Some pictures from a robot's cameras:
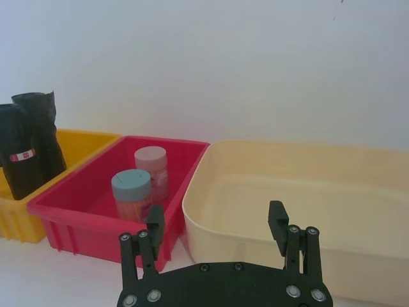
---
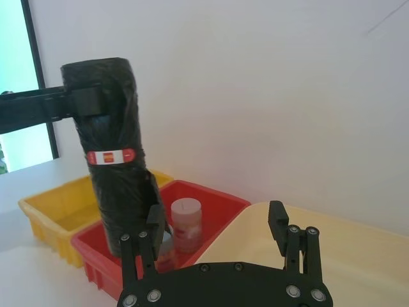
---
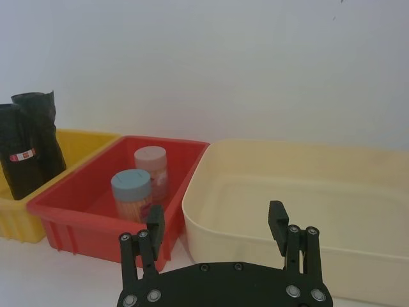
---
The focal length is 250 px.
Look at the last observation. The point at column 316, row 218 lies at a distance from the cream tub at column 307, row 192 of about 70 millimeters.
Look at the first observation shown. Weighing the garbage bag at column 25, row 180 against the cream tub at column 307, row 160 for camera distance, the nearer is the garbage bag.
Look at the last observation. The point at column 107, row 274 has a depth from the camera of 291 millimeters.
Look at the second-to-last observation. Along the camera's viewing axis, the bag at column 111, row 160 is 192 millimeters out.
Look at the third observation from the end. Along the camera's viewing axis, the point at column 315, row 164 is 454 millimeters out.
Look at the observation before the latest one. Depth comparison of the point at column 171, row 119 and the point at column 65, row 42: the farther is the point at column 65, row 42.
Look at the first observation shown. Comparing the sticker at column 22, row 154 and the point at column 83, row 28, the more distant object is the point at column 83, row 28.
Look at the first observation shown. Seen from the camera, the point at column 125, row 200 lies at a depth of 311 millimeters.
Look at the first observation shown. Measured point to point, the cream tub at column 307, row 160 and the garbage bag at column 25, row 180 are 472 millimeters apart.
